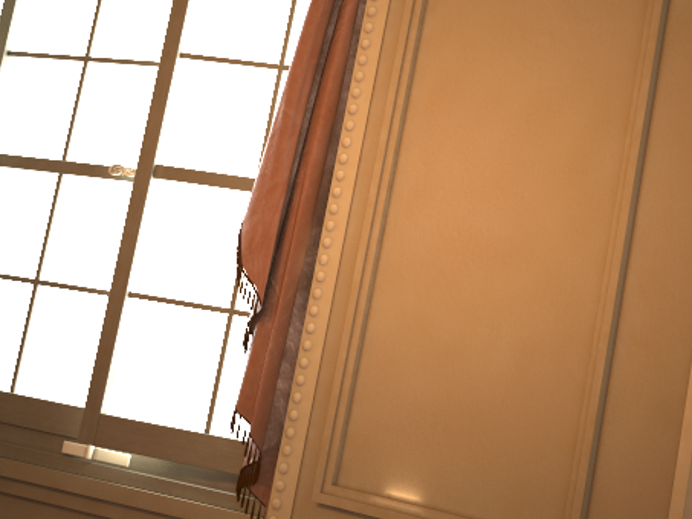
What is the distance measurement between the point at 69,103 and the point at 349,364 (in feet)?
4.39

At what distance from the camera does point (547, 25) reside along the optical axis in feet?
9.03

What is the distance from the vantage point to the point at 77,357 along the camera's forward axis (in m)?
3.63

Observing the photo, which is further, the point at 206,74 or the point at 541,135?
the point at 206,74

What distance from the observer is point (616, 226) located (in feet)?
8.18

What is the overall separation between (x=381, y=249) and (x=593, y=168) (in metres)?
0.56

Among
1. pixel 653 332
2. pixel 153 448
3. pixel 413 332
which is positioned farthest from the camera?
pixel 153 448

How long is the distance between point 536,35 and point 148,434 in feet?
4.55

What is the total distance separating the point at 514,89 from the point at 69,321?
4.88 ft

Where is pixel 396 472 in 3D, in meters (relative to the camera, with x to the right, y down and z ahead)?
(0.11, 0.44, 2.80)

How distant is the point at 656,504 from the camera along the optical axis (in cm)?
231

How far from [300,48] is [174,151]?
0.55 metres

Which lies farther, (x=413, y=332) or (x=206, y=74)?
(x=206, y=74)

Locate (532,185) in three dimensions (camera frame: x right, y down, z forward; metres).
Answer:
(0.37, -0.15, 2.70)

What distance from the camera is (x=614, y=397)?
243 cm

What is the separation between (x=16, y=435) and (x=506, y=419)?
62.1 inches

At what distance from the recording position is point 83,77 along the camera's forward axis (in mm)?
3787

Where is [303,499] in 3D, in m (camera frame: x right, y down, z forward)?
(-0.09, 0.52, 2.95)

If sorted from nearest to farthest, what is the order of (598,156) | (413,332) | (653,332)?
(653,332), (598,156), (413,332)

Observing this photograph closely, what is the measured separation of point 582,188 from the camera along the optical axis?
2597 mm

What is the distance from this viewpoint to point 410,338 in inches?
112

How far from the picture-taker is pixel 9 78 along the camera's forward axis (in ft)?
12.8
